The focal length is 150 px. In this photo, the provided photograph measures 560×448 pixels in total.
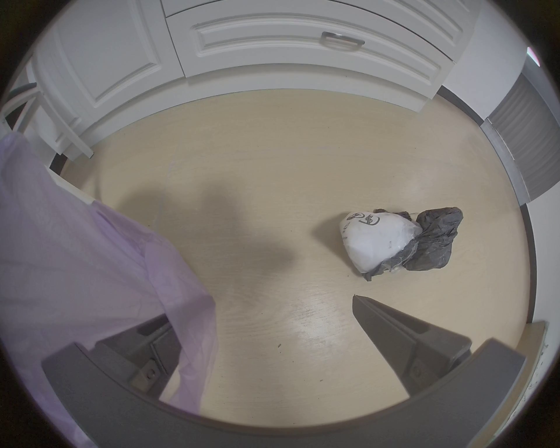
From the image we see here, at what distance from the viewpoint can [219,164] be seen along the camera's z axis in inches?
10.17

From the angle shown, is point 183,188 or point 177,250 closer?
point 177,250

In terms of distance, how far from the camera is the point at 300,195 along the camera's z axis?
239 mm

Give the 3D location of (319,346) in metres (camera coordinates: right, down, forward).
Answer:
(0.055, 0.168, 0.170)

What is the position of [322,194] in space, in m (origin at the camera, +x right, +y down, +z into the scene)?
(0.071, -0.049, 0.241)

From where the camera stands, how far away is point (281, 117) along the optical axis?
303mm

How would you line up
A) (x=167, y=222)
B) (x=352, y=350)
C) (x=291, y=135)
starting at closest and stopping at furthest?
(x=352, y=350) → (x=167, y=222) → (x=291, y=135)

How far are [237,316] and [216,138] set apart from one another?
0.332m

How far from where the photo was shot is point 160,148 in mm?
278

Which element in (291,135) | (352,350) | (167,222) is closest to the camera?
(352,350)

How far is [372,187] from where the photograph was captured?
24.8 cm

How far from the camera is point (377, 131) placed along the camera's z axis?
0.302m

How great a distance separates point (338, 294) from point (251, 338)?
0.135m

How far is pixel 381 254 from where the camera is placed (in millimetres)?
141

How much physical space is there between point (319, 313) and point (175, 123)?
526mm

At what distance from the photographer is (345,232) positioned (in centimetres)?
15.6

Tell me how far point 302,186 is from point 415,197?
24.5 cm

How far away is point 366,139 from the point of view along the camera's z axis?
0.289 meters

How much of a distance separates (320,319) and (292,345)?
52 mm

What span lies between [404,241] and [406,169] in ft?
0.785

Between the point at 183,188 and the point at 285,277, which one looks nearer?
the point at 285,277

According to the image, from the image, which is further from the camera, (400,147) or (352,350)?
(400,147)

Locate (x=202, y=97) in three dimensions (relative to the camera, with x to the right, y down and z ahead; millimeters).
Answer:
(-228, -375, 333)
